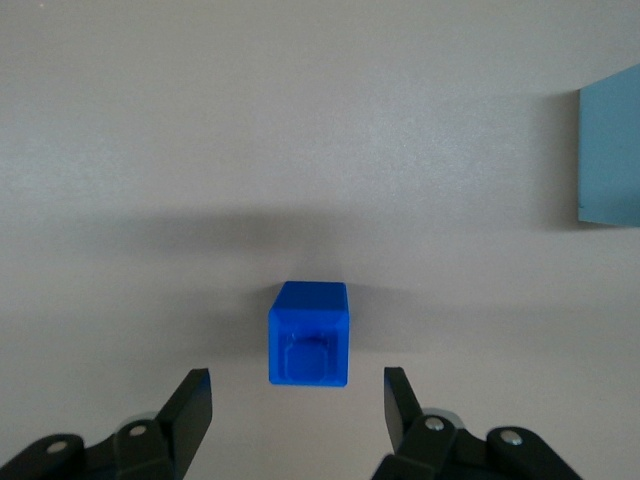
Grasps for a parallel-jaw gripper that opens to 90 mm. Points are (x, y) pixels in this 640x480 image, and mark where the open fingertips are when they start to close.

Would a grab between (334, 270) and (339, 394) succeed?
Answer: Yes

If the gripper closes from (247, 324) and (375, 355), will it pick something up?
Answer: Yes

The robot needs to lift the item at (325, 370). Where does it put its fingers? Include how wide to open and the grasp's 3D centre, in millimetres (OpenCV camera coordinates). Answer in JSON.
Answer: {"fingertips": [[259, 332], [364, 333]], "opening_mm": 66, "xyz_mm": [-8, 58, 241]}

